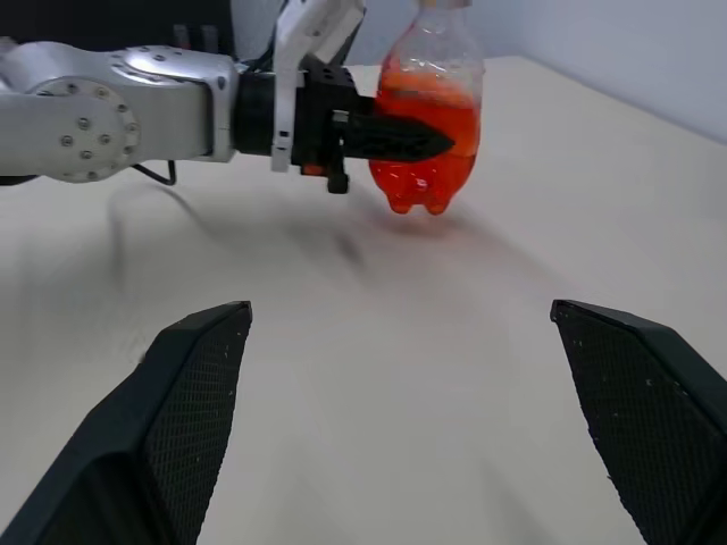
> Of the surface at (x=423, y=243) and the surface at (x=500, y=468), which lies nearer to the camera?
the surface at (x=500, y=468)
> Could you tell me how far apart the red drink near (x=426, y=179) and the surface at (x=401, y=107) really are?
57 millimeters
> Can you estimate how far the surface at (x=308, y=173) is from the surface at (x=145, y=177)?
170 millimeters
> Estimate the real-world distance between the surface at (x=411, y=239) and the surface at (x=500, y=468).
189 millimeters
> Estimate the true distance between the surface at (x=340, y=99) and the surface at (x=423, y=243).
129 millimeters
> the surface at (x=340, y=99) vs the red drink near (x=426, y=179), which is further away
the red drink near (x=426, y=179)
